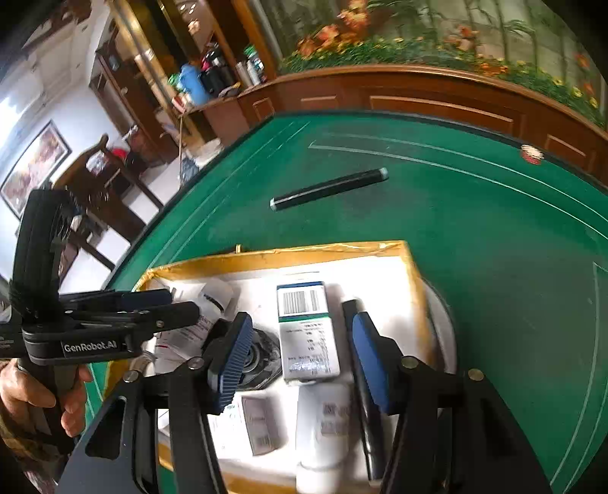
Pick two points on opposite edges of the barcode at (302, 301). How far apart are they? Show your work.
Real size: about 2.5 cm
Edges: (283, 303), (317, 300)
Size in the image = sqrt((317 - 283)^2 + (303 - 300)^2) = 34 px
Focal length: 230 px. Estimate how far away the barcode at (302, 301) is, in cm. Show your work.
Distance = focal length * real size / size in the image = 230 * 2.5 / 34 = 16.9 cm
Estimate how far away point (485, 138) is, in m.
0.262
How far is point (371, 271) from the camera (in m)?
0.181
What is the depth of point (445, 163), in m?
0.252
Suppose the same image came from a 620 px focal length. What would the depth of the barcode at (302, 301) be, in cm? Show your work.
Distance = focal length * real size / size in the image = 620 * 2.5 / 34 = 45.6 cm
